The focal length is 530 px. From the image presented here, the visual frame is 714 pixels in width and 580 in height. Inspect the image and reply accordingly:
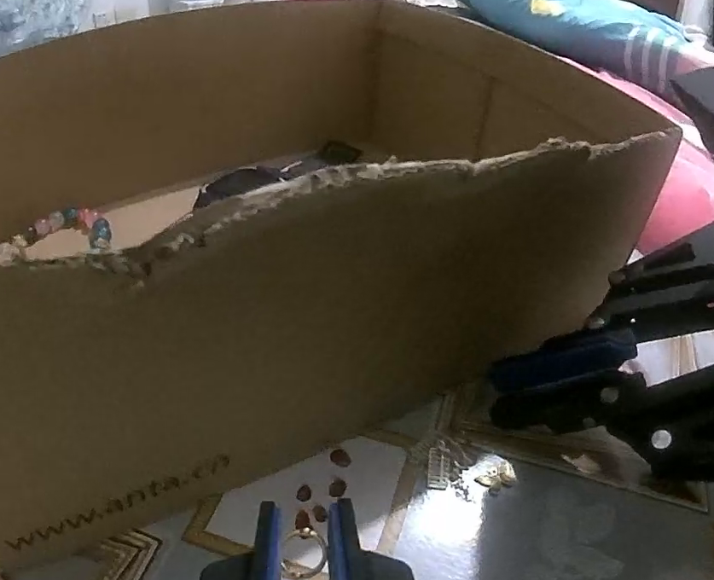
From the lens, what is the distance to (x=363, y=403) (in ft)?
0.552

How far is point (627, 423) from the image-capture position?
6.17 inches

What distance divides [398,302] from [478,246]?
2.8cm

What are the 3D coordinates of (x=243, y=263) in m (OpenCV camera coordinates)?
(-0.022, -0.006, 0.102)

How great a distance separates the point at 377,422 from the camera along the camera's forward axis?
185mm

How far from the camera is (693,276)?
167mm

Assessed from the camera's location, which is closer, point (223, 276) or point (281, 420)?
point (223, 276)

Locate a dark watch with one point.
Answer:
(248,184)

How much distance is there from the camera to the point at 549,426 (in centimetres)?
18.2

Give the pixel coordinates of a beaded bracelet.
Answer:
(58, 221)

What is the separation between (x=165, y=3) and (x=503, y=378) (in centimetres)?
218.9

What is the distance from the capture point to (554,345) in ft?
0.586

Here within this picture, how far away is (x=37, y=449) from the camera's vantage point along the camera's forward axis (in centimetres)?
10.0

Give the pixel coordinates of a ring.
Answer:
(300, 555)

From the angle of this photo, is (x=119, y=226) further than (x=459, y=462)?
Yes

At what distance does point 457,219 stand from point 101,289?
0.085 m

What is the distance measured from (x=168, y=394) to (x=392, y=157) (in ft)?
0.867

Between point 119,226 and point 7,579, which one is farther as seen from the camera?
point 119,226

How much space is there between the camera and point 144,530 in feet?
0.477

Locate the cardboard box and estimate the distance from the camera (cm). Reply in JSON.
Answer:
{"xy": [211, 366], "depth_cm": 11.6}

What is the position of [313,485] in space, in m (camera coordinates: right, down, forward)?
(-0.014, 0.065, 0.167)
